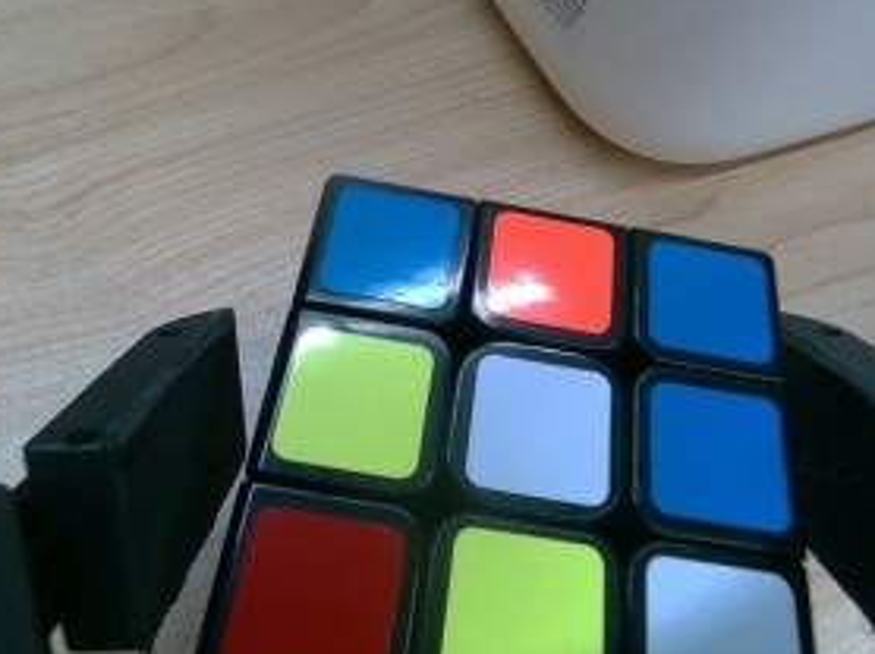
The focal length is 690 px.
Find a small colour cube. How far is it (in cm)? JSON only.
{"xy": [306, 624], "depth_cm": 5.3}
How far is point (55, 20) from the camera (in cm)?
16.7
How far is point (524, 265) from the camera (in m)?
0.069
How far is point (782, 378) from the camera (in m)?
0.067
